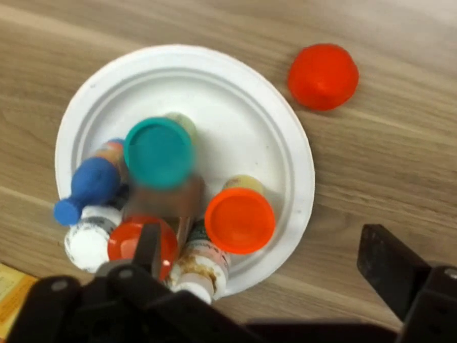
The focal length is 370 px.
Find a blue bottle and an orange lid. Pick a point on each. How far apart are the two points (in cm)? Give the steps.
Blue bottle: at (100, 174), depth ≈ 26.2 cm
Orange lid: at (240, 219), depth ≈ 26.8 cm
Difference in the image plane ≈ 10.4 cm
Depth difference = 26.8 − 26.2 = 0.6 cm
Distance = √(difference in the image plane² + depth difference²) = √(10.4² + 0.6²) = 10.4 cm
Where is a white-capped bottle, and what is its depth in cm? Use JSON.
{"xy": [89, 234], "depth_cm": 26.4}
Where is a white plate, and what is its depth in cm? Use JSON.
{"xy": [176, 78], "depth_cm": 28.8}
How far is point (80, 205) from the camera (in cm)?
23.8
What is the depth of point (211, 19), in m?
0.28
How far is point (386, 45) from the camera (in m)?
0.26
